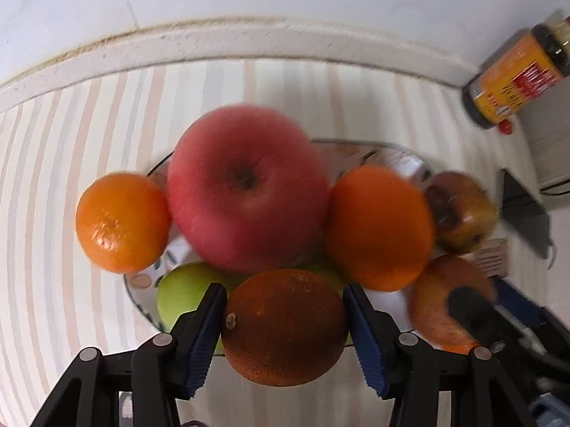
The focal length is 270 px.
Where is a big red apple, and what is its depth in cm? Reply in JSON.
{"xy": [246, 183], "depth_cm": 12.3}
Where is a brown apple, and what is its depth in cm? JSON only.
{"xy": [465, 214], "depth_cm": 14.3}
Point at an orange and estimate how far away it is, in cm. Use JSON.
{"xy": [121, 216], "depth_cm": 12.4}
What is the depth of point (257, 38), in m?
0.21
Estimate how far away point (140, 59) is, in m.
0.21
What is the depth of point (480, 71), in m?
0.23
